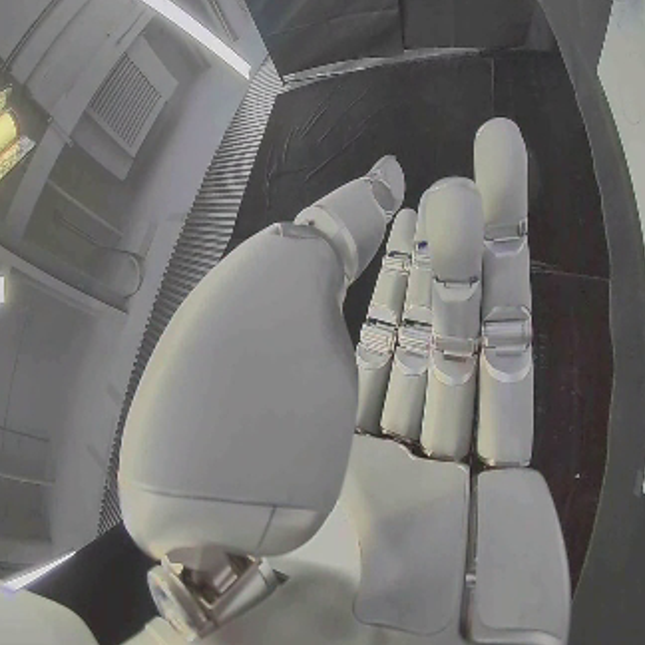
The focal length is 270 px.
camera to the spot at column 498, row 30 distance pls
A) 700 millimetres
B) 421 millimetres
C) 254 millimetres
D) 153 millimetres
A

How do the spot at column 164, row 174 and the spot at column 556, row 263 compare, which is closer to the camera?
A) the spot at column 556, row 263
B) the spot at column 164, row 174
A

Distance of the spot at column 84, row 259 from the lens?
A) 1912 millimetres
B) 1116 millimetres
B

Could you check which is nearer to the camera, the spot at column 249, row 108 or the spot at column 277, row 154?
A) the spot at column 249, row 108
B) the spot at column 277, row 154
B

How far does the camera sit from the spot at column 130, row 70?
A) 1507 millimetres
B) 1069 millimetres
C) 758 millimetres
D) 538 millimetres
B

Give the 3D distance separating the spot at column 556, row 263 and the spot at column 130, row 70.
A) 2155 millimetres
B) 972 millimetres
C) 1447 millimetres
A

